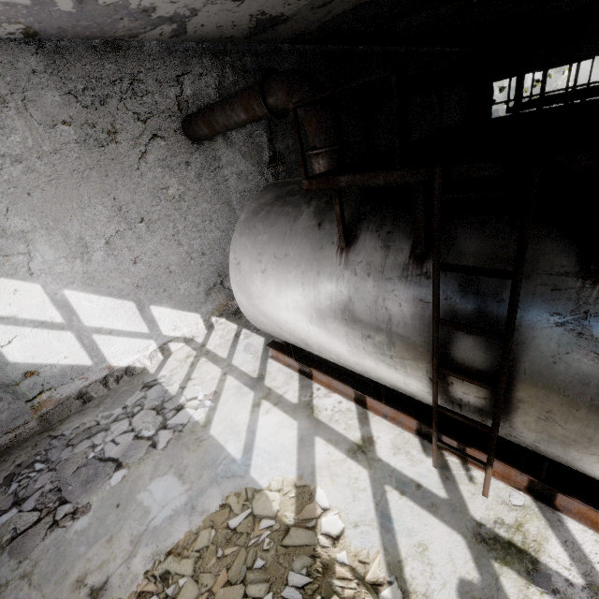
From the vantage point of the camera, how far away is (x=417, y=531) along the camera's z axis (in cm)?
364

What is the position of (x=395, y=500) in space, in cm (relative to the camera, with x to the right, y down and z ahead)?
(127, 267, 398)

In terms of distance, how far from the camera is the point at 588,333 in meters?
2.33

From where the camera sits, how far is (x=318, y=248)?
14.0 feet

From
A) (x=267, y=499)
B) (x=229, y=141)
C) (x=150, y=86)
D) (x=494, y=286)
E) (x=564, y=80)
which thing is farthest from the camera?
(x=564, y=80)

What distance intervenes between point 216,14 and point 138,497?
9028 mm

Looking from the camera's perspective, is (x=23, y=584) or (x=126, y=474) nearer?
(x=23, y=584)

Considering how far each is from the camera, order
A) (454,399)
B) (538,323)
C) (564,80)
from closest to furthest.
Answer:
(538,323) < (454,399) < (564,80)

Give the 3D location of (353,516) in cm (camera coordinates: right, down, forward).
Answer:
(70, 284, 392)

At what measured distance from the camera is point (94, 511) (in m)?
4.71

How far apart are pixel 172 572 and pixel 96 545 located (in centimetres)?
138

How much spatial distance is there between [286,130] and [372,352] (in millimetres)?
8344

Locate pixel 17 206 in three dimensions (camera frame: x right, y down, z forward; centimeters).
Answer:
(-529, -174, 561)

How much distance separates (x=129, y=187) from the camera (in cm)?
682

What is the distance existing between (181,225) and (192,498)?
610 centimetres

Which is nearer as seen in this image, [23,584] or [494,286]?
[494,286]

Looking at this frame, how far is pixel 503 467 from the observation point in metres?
3.90

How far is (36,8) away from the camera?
453 cm

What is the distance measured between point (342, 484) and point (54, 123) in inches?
321

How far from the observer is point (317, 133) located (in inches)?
189

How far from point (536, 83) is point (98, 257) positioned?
31744 mm

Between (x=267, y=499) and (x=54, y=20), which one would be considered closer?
(x=267, y=499)

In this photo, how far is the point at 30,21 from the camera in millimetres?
4801
